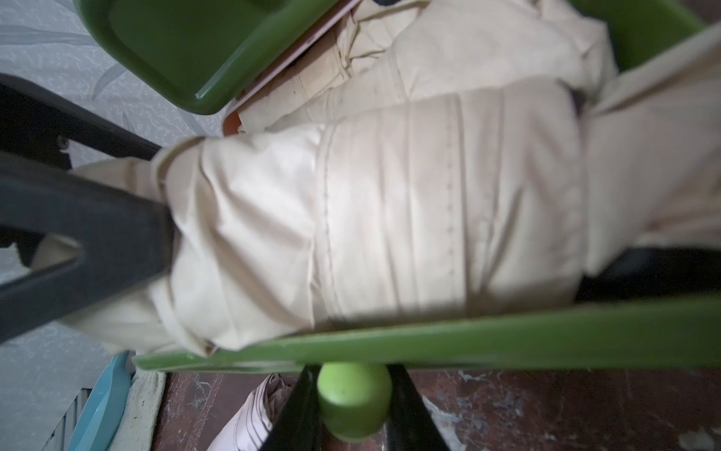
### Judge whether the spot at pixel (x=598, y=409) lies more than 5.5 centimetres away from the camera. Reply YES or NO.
YES

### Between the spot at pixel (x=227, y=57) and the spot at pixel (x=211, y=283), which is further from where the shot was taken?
the spot at pixel (x=227, y=57)

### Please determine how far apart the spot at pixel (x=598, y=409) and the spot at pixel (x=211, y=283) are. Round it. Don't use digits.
seventeen centimetres

